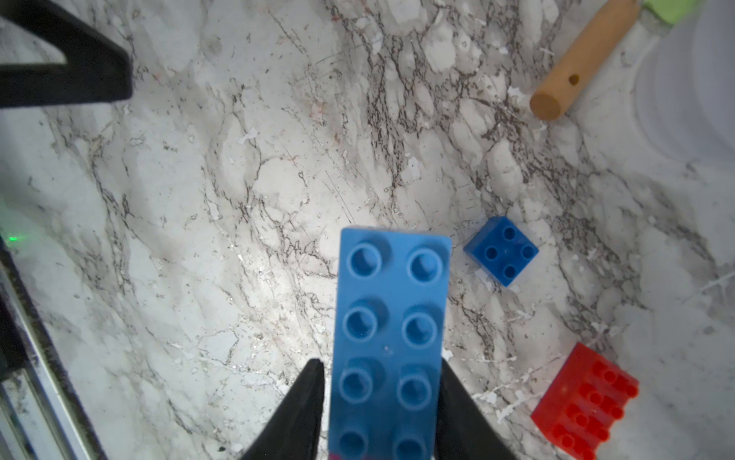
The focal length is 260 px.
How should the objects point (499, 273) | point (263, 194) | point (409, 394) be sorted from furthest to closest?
point (263, 194), point (499, 273), point (409, 394)

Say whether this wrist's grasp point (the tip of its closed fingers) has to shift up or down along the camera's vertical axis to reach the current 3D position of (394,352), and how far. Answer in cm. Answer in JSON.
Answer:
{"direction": "up", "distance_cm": 1.8}

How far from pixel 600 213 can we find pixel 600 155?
0.038 m

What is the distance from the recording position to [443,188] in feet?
0.612

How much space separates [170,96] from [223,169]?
0.064m

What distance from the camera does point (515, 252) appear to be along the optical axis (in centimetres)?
16.9

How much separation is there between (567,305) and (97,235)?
35.6 centimetres

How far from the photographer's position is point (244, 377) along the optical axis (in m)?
0.196

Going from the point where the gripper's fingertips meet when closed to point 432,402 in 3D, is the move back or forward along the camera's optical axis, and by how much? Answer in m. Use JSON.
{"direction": "back", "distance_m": 0.022}

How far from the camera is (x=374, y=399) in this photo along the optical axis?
73 mm

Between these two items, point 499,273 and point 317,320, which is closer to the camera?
point 499,273

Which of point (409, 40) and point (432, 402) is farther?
point (409, 40)

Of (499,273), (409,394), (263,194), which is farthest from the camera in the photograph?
(263,194)

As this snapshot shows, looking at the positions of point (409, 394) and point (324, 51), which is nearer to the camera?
point (409, 394)

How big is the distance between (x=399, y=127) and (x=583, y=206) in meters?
0.142

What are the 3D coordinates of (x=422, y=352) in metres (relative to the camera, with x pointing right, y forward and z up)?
(0.015, 0.073, -0.033)

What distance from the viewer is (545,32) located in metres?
0.181

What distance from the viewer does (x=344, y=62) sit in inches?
7.32

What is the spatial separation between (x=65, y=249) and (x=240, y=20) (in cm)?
20.9

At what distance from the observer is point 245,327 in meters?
0.194

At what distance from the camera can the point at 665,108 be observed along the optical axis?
0.161 meters

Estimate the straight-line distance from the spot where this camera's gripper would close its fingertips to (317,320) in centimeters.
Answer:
10.6

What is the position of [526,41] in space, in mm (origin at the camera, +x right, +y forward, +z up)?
(111, 182, 123)

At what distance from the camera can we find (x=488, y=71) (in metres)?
0.183

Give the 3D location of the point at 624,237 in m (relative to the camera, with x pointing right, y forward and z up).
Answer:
(0.183, 0.184, -0.006)

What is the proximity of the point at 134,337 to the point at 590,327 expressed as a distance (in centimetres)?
34.3

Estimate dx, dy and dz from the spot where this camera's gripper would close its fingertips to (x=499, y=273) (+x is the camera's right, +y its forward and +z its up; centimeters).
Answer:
(8.5, 7.4, 2.3)
